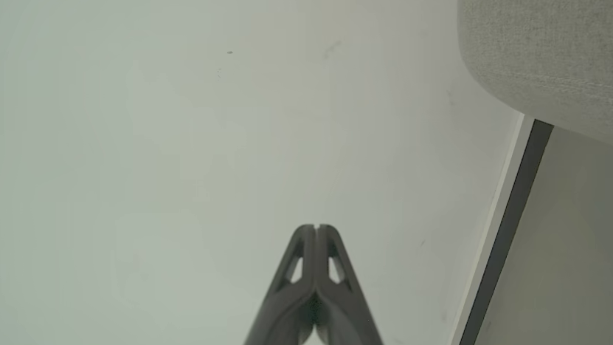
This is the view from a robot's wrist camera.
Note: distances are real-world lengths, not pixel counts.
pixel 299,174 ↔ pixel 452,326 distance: 52.0 cm.
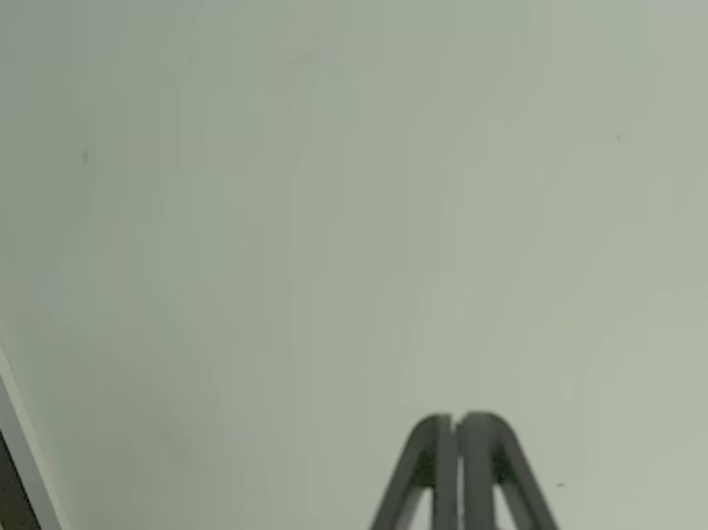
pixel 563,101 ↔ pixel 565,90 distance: 0.9 cm.
